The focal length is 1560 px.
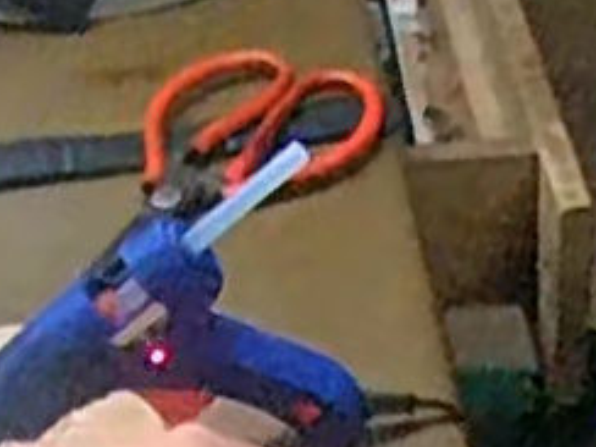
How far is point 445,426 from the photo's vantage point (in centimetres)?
53.5

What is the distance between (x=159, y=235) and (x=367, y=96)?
0.218 meters

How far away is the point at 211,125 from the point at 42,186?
3.01 inches

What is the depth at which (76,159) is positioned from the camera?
664mm

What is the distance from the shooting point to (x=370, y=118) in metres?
0.670

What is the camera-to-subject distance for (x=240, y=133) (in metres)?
0.667

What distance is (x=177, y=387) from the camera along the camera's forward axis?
20.14 inches

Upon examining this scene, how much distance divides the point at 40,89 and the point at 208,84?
0.276ft

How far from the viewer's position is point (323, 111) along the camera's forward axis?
0.678 meters

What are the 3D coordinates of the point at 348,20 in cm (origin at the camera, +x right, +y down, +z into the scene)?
(2.6, -10.5, 80.5)

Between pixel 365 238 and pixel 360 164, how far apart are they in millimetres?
42

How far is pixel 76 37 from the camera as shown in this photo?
750mm

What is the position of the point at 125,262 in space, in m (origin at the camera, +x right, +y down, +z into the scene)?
(-0.053, 0.012, 0.483)

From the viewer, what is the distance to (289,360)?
0.512 meters

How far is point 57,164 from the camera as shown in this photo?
2.173 feet

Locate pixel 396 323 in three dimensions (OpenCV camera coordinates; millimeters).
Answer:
(39, 39, 621)
